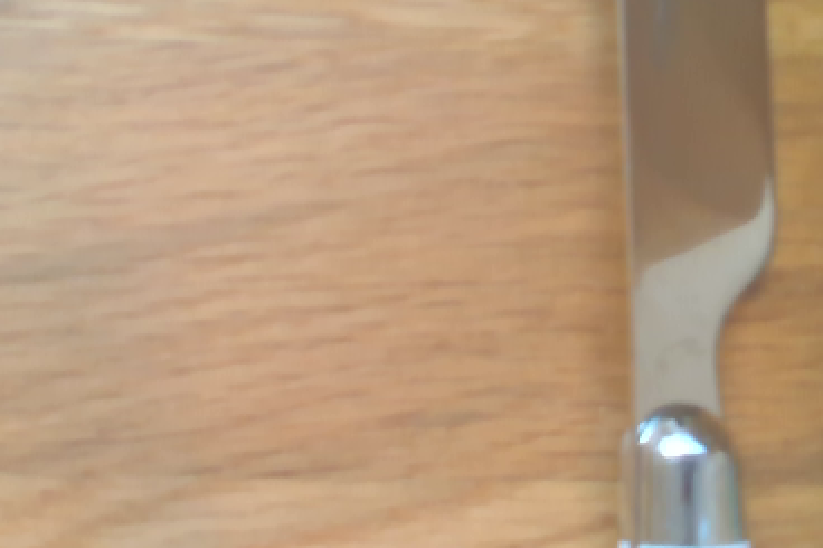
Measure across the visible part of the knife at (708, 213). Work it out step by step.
Real size ≈ 1.6 cm
Edge pixels: (630, 215), (775, 213)
Apparent size = √((775 − 630)² + (215 − 213)²) = 145 px
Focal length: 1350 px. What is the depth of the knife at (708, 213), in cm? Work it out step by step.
Depth = focal length × real size ÷ apparent size = 1350 × 1.6 ÷ 145 = 14.9 cm
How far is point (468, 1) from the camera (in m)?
0.156
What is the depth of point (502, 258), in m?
0.154
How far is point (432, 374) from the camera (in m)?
0.153
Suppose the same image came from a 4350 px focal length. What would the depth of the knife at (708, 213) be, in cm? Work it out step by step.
Depth = focal length × real size ÷ apparent size = 4350 × 1.6 ÷ 145 = 48.0 cm
